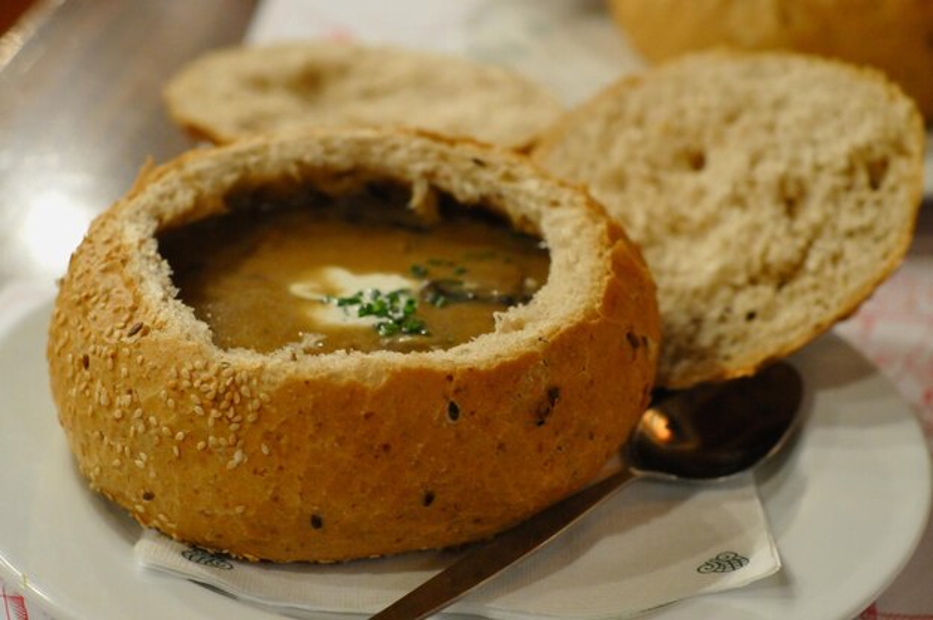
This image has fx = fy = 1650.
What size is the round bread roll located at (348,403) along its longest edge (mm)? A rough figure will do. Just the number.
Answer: 145
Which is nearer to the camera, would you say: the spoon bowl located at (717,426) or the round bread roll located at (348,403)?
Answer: round bread roll
